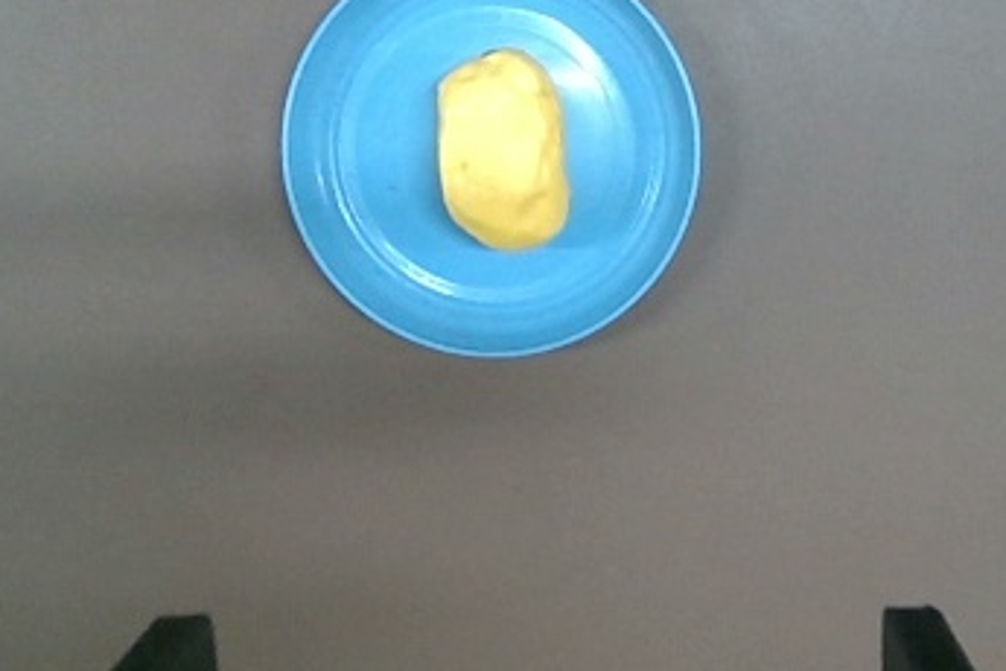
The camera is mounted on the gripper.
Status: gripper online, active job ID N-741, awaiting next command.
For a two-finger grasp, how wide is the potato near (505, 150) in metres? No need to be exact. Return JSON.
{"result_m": 0.06}
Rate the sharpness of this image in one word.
Soft
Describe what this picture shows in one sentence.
A lumpy yellow object sits on a round blue plate on a plain grey-brown surface, with two dark gripper tips at the bottom corners.
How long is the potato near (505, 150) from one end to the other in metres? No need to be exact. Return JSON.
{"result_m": 0.09}
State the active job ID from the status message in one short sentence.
The active job ID is N-741.
